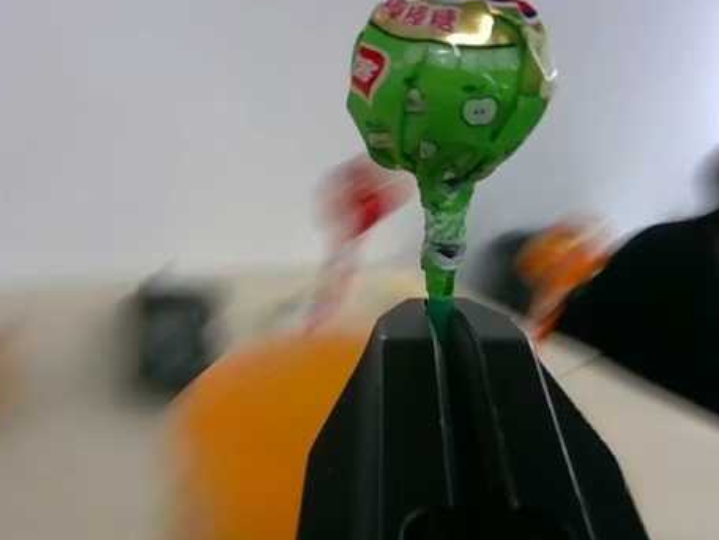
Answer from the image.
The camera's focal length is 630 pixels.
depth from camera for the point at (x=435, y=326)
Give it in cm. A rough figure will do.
9 cm.
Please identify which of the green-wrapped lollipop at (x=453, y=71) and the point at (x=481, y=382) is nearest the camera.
The point at (x=481, y=382).
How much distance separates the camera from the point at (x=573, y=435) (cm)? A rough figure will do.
6 cm.
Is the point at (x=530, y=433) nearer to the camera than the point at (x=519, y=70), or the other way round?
The point at (x=530, y=433).
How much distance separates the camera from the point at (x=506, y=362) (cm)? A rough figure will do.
7 cm.
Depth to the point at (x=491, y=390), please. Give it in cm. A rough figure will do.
7 cm.
